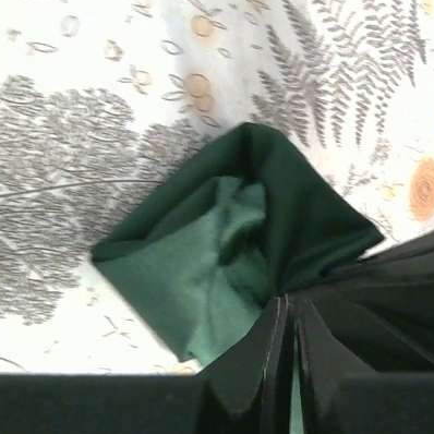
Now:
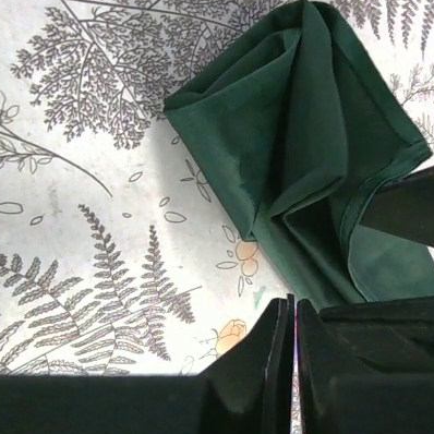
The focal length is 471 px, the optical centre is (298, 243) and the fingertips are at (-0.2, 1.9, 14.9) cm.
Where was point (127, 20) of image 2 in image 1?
[25, 205]
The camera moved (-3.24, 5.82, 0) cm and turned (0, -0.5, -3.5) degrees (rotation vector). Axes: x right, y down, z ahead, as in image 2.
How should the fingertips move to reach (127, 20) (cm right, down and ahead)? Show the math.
Match in image 1: (25, 205)
Lens distortion: small
Corrected for the turn = (25, 205) rotated by (0, 0.5, 3.5) degrees = (33, 189)
Disparity in y = 189 - 20 = 169 px
Pixels from centre = 189 - 243 = -54 px
Depth = (focal length × move down - pixels from centre × move ahead) / disparity = (471 × 5.82 - (-54) × 0) / 169 = (2741.22 - 0) / 169 = 2741.22 / 169 = 16.2 cm
Right of the camera ≈ -6.0 cm
Down from the camera ≈ -7.8 cm
From the fingertips = (right, down, depth) - fingertips = (-6.0, -7.8, 16.2) - (-0.2, 1.9, 14.9) = (-5.8, -9.7, 1.3) cm
If I closed now, would that point be between the fingertips? no
